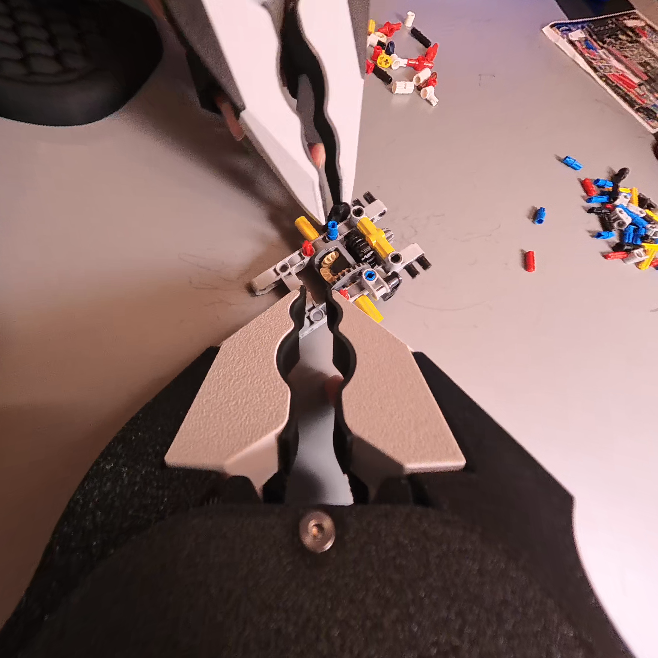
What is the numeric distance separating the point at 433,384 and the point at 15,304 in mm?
188

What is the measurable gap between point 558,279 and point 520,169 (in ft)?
0.323

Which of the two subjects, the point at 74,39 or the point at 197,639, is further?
the point at 74,39

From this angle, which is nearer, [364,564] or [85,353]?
[364,564]

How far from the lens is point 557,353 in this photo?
191mm

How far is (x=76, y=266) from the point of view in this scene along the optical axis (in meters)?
0.150

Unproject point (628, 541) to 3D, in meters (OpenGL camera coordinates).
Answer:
(0.151, -0.106, -0.161)

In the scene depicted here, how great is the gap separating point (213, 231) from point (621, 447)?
26.2cm

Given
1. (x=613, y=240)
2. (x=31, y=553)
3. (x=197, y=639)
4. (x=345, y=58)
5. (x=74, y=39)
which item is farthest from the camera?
(x=613, y=240)

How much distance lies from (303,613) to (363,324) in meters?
0.078

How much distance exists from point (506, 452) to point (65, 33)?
0.307 metres

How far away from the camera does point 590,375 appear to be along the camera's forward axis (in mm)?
191

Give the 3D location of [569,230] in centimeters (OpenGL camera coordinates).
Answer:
(17.9, 7.5, -23.0)

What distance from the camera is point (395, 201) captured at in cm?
20.6

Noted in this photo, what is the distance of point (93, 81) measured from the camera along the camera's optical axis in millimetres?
170

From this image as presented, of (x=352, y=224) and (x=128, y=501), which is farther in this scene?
(x=352, y=224)

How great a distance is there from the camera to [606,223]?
0.239m

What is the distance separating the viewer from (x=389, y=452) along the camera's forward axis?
6.7cm

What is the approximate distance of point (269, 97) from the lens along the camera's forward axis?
132 mm

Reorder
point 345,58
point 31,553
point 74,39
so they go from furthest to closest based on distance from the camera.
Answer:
point 74,39, point 345,58, point 31,553

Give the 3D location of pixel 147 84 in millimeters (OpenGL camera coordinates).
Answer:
(-125, 168, -197)

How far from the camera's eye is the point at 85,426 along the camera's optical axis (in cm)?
12.9

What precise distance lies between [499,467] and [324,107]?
6.29 inches
